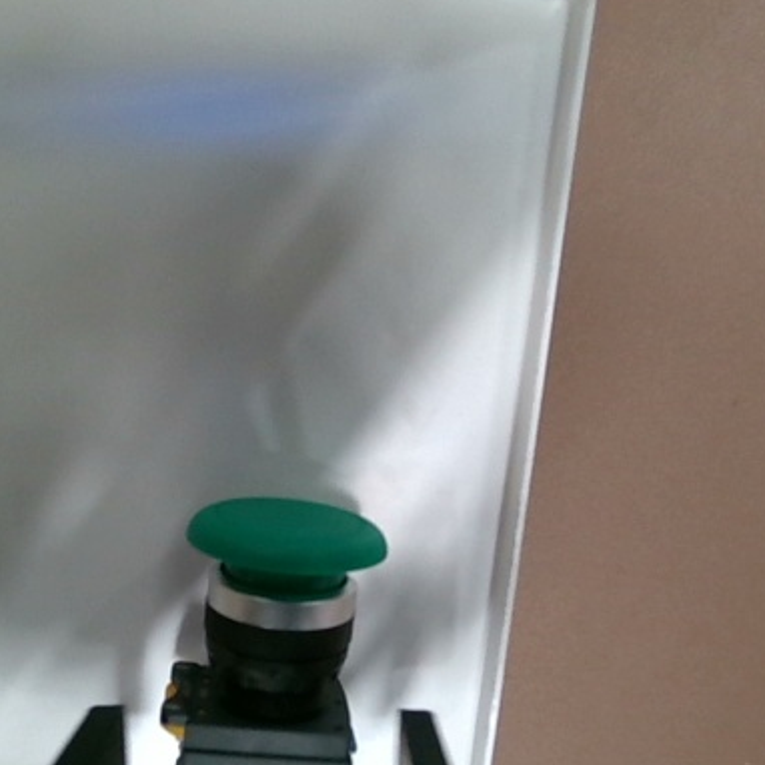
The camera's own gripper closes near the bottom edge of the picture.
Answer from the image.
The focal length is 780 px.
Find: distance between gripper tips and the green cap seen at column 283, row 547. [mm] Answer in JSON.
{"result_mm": 44}
